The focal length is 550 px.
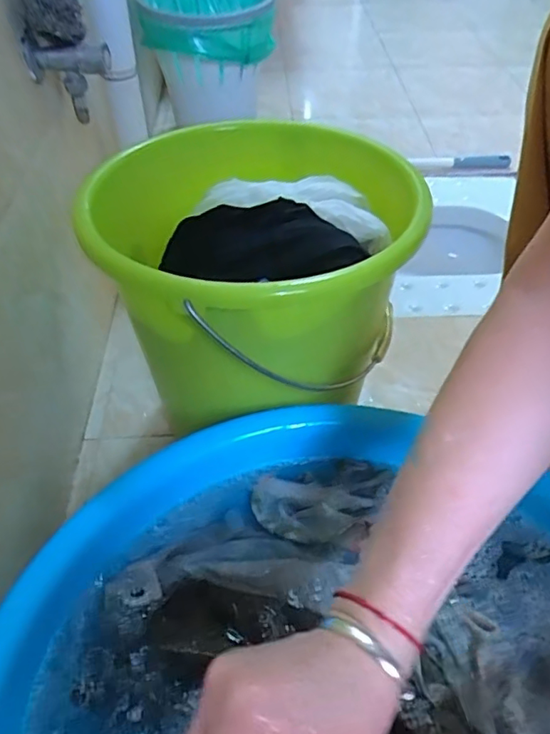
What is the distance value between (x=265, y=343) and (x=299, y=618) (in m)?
0.21

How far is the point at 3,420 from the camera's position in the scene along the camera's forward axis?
0.47 metres

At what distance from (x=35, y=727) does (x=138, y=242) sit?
0.44m

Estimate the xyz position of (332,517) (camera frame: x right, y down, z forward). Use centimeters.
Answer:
(4.9, 12.8, 46.7)

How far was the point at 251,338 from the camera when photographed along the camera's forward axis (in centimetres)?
44.1

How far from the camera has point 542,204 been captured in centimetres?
41.6

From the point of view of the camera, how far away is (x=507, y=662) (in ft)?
1.27

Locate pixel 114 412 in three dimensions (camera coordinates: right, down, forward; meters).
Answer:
(-0.207, 0.058, 0.710)

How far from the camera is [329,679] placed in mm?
246

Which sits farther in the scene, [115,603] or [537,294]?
[115,603]

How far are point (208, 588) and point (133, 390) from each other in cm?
37.1

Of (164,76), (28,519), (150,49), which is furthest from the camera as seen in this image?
(164,76)

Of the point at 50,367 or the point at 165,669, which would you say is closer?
the point at 165,669

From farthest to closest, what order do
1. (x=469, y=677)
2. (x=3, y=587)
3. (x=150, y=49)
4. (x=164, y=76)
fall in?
1. (x=164, y=76)
2. (x=150, y=49)
3. (x=3, y=587)
4. (x=469, y=677)

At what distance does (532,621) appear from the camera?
40.9 cm

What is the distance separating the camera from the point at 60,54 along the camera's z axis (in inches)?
21.67

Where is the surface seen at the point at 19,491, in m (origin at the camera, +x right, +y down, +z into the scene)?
(-0.233, 0.113, 0.503)

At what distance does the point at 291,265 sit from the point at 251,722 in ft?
1.07

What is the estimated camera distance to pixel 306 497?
48.0 cm

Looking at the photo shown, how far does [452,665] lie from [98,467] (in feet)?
1.42

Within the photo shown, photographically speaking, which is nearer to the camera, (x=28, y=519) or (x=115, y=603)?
(x=115, y=603)

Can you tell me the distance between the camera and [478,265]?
1064 mm

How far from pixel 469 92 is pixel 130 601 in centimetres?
149.2
